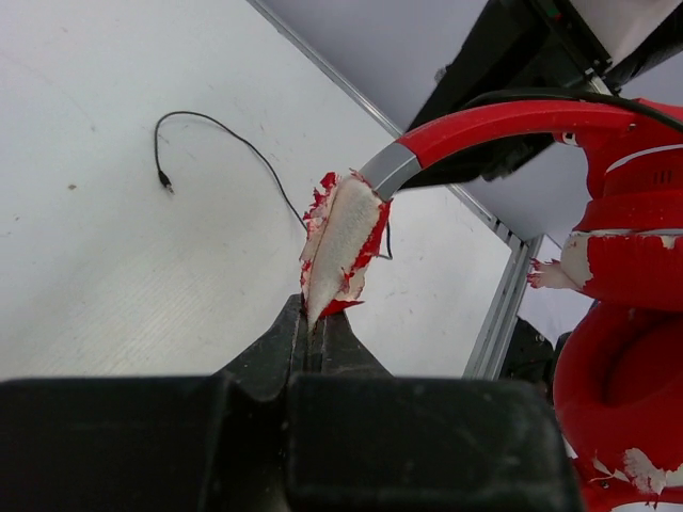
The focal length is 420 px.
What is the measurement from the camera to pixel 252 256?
0.468m

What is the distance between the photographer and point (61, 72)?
442mm

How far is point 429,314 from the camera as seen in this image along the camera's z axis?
1.821ft

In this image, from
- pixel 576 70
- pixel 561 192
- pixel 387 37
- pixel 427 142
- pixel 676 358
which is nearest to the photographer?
pixel 427 142

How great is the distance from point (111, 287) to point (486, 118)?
37.9 centimetres

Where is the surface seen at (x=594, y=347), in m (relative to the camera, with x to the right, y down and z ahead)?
(0.100, 0.033, 0.159)

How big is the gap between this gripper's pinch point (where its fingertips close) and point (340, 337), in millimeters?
48

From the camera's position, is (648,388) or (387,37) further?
(387,37)

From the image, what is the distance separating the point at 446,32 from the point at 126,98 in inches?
16.80

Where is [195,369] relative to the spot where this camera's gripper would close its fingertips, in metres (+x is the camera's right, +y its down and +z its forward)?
(-0.126, 0.088, 0.250)

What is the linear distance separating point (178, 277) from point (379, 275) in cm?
24.5

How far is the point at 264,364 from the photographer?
0.283 feet

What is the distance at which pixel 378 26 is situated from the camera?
614 mm

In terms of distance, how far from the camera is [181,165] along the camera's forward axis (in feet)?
1.536

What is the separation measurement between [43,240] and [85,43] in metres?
0.245

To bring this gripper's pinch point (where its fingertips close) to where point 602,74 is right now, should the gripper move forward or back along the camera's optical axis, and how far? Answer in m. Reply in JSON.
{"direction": "forward", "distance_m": 0.030}

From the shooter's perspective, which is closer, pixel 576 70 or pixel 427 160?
pixel 427 160

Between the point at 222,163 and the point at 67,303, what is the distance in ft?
0.731

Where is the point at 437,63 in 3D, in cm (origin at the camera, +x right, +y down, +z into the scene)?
(15.2, -28.9, 61.2)

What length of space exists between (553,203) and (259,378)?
2.365ft

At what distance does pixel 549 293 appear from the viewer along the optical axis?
68.1 cm

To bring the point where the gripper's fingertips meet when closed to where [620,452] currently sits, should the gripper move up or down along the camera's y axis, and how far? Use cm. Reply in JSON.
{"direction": "down", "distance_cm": 4.8}

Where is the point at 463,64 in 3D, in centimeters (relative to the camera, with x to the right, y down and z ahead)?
(6.2, -9.4, 20.0)

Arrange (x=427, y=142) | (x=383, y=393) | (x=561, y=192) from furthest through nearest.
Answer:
(x=561, y=192) > (x=427, y=142) > (x=383, y=393)

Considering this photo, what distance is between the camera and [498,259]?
659 mm

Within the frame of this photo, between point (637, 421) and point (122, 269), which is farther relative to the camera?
point (122, 269)

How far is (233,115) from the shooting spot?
1.724 feet
